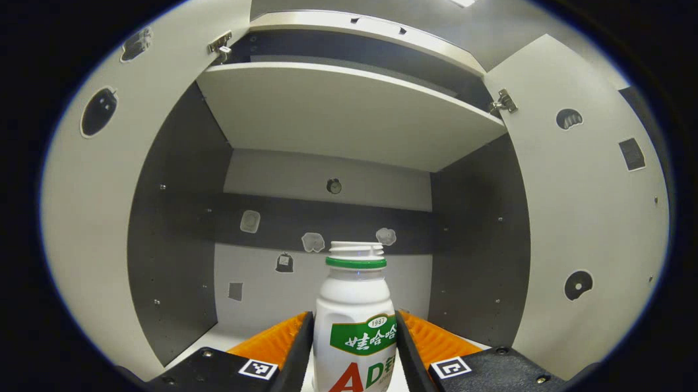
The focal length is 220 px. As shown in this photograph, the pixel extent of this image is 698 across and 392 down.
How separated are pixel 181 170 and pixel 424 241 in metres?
0.49

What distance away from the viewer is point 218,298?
31.7cm

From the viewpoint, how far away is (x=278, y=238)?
0.38m

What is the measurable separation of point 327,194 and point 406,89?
274 millimetres

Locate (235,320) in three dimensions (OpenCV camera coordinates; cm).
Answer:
(-23.9, 28.4, 31.4)

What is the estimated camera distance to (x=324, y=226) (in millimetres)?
409

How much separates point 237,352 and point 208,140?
0.34m

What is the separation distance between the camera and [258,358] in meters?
0.07

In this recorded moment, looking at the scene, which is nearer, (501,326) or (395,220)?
(501,326)

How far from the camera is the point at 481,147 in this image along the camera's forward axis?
0.35 metres

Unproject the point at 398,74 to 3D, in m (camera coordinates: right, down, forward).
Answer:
(0.102, -0.299, 0.375)

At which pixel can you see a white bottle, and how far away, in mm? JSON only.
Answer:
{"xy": [355, 340], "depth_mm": 93}

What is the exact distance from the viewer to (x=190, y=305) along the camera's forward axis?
0.21 meters

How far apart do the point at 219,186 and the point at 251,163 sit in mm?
89

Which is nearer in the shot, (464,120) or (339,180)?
(464,120)

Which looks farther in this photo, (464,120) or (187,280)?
(464,120)

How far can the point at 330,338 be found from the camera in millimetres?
98

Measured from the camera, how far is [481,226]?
326mm
